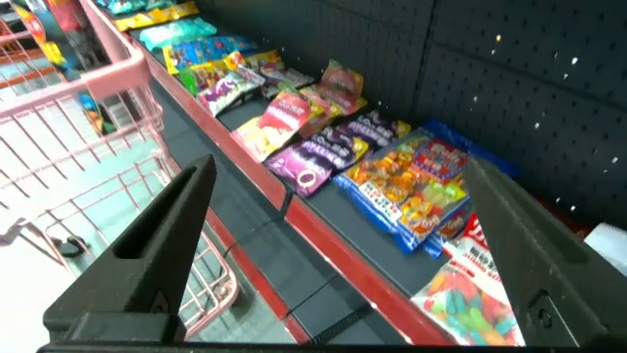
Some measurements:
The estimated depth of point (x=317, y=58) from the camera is 788 millimeters.
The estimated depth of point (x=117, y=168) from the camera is 1342 millimeters.
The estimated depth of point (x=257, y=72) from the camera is 815 millimeters.
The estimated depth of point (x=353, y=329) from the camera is 764 millimeters.
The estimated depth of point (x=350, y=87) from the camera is 724 millimeters.
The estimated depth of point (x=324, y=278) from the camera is 855 millimeters.
